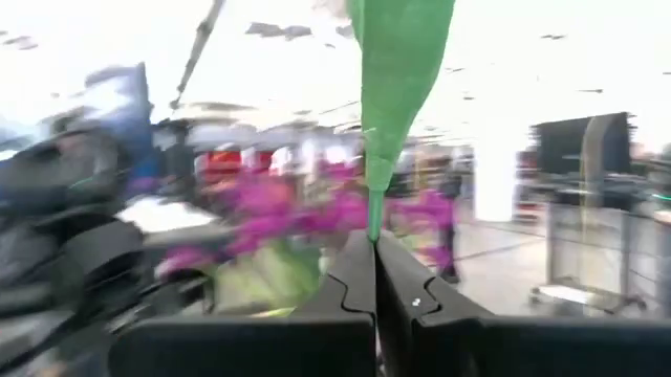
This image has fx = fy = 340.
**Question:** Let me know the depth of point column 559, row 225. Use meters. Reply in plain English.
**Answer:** Point column 559, row 225 has a depth from the camera of 2.846 m.

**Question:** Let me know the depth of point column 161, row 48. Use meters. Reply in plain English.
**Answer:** Point column 161, row 48 has a depth from the camera of 3.148 m.

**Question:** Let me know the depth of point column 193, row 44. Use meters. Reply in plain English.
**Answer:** Point column 193, row 44 has a depth from the camera of 3.187 m.

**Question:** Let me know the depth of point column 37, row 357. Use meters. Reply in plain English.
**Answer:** Point column 37, row 357 has a depth from the camera of 0.232 m.

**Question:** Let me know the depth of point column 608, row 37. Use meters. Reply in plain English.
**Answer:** Point column 608, row 37 has a depth from the camera of 3.433 m.

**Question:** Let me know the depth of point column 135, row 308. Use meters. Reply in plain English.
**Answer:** Point column 135, row 308 has a depth from the camera of 0.284 m.

